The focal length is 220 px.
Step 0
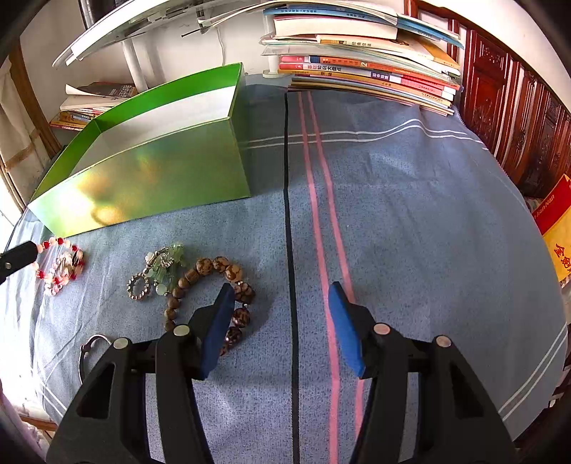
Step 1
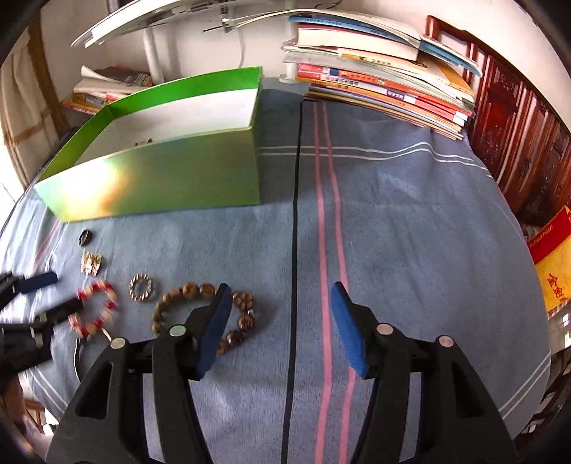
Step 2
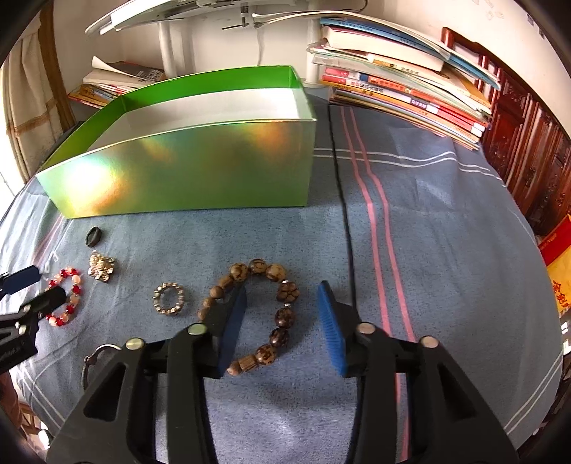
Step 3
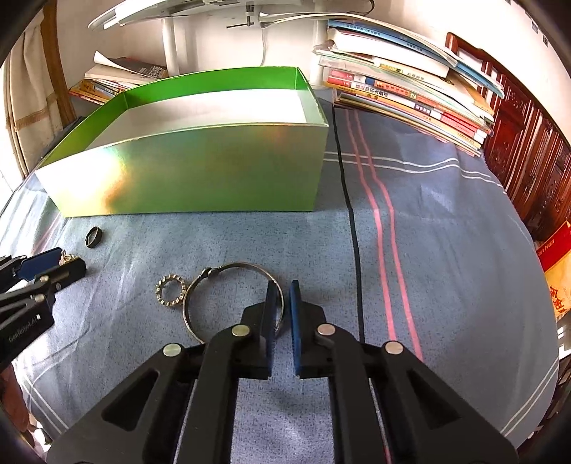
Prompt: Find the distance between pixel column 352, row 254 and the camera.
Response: roughly 14.9 centimeters

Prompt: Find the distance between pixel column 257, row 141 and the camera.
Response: roughly 12.1 centimeters

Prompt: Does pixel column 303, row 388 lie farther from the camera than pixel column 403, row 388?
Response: yes

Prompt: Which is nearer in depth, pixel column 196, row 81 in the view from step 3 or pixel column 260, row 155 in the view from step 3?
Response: pixel column 260, row 155 in the view from step 3

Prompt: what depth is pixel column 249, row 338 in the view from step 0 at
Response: roughly 11.9 centimeters

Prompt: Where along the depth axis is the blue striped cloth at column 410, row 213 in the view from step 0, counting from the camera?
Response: roughly 16.0 centimeters

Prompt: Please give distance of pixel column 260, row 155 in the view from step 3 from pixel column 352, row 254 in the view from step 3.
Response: roughly 9.1 centimeters

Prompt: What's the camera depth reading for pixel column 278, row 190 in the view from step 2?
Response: roughly 15.8 centimeters

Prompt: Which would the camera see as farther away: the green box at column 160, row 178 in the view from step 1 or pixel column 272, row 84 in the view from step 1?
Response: pixel column 272, row 84 in the view from step 1

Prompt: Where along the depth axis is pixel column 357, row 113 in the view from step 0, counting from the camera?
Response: roughly 24.4 centimeters

